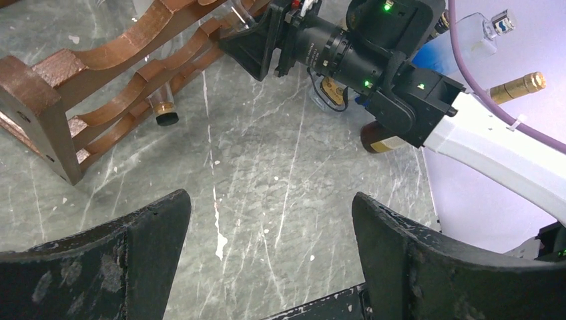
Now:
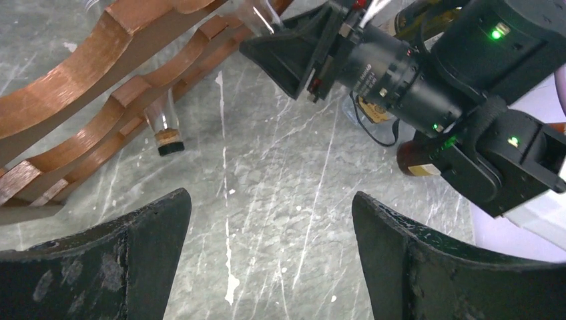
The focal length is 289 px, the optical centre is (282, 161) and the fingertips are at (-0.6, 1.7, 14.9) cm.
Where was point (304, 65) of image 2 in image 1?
[262, 52]
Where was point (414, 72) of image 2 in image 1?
[345, 45]
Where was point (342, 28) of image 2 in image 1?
[286, 17]
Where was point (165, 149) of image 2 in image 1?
[162, 118]
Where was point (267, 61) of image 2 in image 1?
[237, 53]
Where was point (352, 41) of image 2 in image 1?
[295, 26]
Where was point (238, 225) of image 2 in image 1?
[224, 191]
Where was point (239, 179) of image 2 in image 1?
[223, 152]
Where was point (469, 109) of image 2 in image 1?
[386, 65]
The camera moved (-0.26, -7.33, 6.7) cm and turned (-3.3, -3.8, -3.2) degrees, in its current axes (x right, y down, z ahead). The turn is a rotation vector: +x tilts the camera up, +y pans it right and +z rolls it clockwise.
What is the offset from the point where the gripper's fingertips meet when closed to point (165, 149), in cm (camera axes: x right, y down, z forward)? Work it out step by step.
In image 1: (162, 118)
Lens distortion: small
With the camera's turn undone = (162, 118) rotated by (3.3, 3.8, 3.2) degrees = (186, 96)
Parallax in y = 96 - 149 = -53 px
Pixels from centre = 96 - 161 = -65 px
Depth = (focal length × move down - pixels from centre × move ahead) / parallax = (289 × (-7.33) - (-65) × 6.7) / (-53) = (-2118.37 - (-435.5)) / (-53) = -1682.87 / (-53) = 31.8 cm
Right of the camera = (x - centre x) × depth / focal length = (165 - 282) × 31.8 / 289 = -12.9 cm
Down from the camera = (y - centre y) × depth / focal length = (149 - 161) × 31.8 / 289 = -1.3 cm
Offset = (right, down, depth) - fingertips = (-12.9, -1.3, 31.8) - (-0.6, 1.7, 14.9) = (-12.3, -3.0, 16.9) cm
Is that point where the fingertips would close? no
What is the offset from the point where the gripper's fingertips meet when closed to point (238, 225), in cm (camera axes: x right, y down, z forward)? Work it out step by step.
In image 1: (224, 191)
Lens distortion: small
With the camera's turn undone = (224, 191) rotated by (3.3, 3.8, 3.2) degrees = (243, 171)
Parallax in y = 171 - 225 = -54 px
Pixels from centre = 171 - 161 = 10 px
Depth = (focal length × move down - pixels from centre × move ahead) / parallax = (289 × (-7.33) - 10 × 6.7) / (-54) = (-2118.37 - 67) / (-54) = -2185.37 / (-54) = 40.5 cm
Right of the camera = (x - centre x) × depth / focal length = (238 - 282) × 40.5 / 289 = -6.2 cm
Down from the camera = (y - centre y) × depth / focal length = (225 - 161) × 40.5 / 289 = 9.0 cm
Offset = (right, down, depth) - fingertips = (-6.2, 9.0, 40.5) - (-0.6, 1.7, 14.9) = (-5.6, 7.3, 25.6) cm
Is that point where the fingertips would close? no
